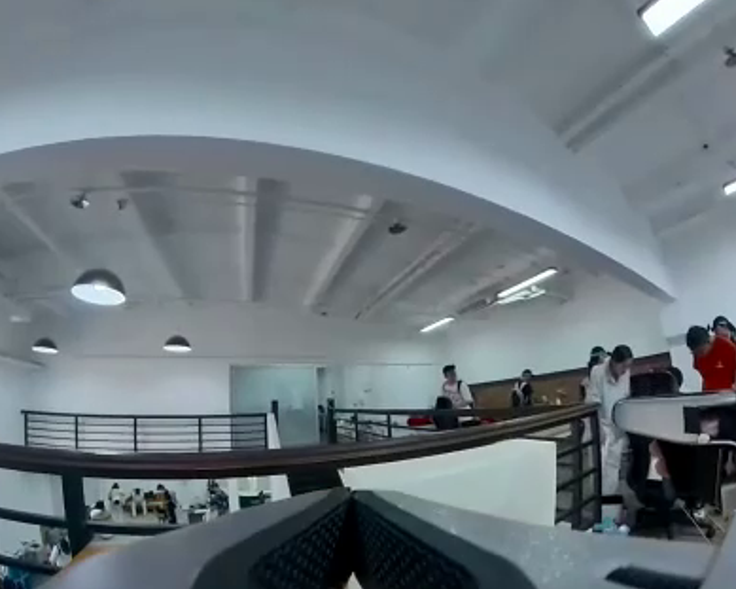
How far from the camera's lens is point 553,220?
6.086 ft

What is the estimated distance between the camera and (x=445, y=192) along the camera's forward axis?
1.491 m

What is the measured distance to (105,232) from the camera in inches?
124.27

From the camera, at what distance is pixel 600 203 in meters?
2.567

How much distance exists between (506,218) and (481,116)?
36.55 inches

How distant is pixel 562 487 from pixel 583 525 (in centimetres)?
51.4

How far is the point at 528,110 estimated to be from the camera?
8.166 feet

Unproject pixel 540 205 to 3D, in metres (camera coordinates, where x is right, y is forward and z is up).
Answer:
(1.191, 1.852, 0.655)

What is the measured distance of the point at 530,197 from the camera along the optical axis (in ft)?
6.010

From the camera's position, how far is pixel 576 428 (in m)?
1.496

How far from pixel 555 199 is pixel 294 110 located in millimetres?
1933

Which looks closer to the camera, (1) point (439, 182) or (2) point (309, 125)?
(2) point (309, 125)

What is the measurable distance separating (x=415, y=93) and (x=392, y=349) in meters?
6.348

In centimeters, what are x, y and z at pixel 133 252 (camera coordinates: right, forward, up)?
(-363.0, 373.3, 80.5)

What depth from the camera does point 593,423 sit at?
56.21 inches

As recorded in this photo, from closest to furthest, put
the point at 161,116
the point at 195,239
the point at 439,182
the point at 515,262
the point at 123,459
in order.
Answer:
the point at 123,459 → the point at 161,116 → the point at 439,182 → the point at 195,239 → the point at 515,262

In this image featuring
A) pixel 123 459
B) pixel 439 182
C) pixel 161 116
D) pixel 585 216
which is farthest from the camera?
pixel 585 216

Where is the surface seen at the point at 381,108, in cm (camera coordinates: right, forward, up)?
(8.0, 150.9, 104.0)

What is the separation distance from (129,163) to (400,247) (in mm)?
4058

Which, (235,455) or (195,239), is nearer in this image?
(235,455)

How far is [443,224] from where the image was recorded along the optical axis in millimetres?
4196

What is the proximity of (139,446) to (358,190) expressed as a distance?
654.2cm

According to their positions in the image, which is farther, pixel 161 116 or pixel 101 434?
pixel 101 434
